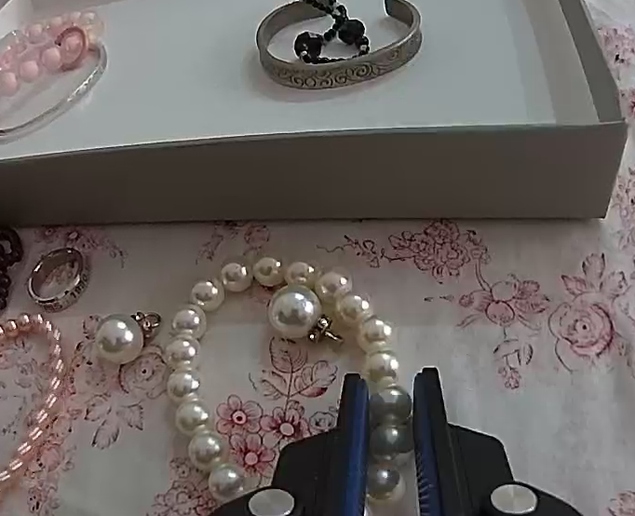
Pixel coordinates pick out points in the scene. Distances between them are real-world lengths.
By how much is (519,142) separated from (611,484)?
0.083m

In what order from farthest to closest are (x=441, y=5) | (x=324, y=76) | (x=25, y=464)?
(x=441, y=5) → (x=324, y=76) → (x=25, y=464)

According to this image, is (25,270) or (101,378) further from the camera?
(25,270)

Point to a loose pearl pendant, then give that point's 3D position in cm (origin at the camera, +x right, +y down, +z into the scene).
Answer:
(120,339), at (-5.3, 2.1, 14.5)

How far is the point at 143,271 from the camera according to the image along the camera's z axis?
170 mm

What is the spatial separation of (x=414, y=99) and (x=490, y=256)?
0.241ft

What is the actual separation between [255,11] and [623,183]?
19.0 centimetres

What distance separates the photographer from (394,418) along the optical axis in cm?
12.0

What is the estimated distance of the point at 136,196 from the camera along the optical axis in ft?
0.554

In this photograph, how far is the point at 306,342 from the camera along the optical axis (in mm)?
145

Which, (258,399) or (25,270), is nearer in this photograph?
(258,399)

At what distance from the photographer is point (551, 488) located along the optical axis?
0.109 m

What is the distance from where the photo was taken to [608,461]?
4.31 inches

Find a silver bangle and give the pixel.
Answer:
(59, 108)

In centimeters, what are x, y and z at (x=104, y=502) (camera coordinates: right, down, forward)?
(-5.4, 6.0, 12.6)

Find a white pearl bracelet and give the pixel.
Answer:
(207, 379)

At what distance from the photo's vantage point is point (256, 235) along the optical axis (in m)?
0.170

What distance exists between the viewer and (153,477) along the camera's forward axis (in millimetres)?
129

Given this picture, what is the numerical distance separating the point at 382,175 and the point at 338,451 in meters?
0.077

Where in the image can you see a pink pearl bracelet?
(6, 416)

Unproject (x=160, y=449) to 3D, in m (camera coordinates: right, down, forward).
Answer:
(-0.040, 0.047, 0.133)

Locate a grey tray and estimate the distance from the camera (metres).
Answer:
(225, 192), 0.162 metres
